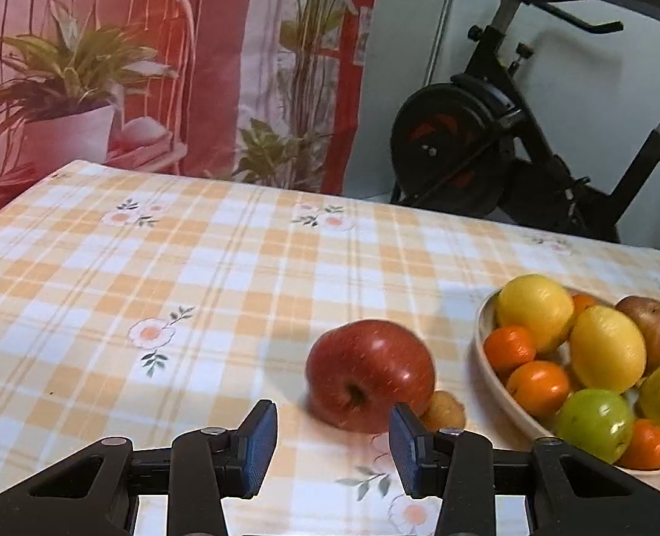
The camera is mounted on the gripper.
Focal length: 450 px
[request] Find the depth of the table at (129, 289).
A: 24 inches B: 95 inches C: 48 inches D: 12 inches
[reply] D: 12 inches
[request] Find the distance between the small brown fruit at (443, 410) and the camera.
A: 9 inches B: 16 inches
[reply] A: 9 inches
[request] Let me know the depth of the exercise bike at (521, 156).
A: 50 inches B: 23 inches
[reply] A: 50 inches
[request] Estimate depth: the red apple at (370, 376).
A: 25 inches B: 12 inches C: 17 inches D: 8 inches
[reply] D: 8 inches
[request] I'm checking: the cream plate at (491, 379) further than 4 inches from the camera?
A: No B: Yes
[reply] B: Yes
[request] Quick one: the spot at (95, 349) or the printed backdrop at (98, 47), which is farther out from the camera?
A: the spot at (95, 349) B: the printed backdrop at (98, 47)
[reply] B: the printed backdrop at (98, 47)
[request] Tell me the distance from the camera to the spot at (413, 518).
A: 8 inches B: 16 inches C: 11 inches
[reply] A: 8 inches
